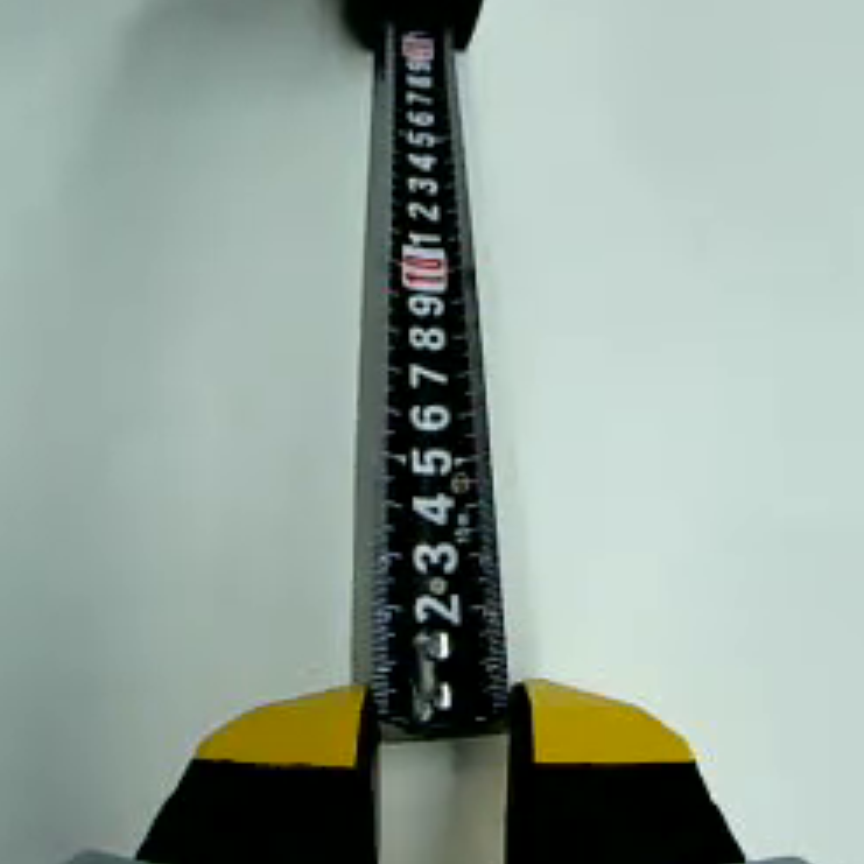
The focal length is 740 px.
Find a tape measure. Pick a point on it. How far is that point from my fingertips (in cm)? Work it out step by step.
Where the fingertips would meet: pixel (469, 663), depth ≈ 12.5 cm
Tape measure: pixel (432, 526), depth ≈ 13.7 cm
Forward = object depth - fingertip depth = 13.7 - 12.5 = 1.2 cm
Right of the fingertips ≈ -0.7 cm
Down from the fingertips ≈ -2.4 cm
Straight-line distance = √(forward² + right² + down²) = √(1.2² + (-0.7)² + (-2.4)²) = 2.8 cm
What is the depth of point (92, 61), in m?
0.259
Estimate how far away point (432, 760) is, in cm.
12.3
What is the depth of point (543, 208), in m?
0.210
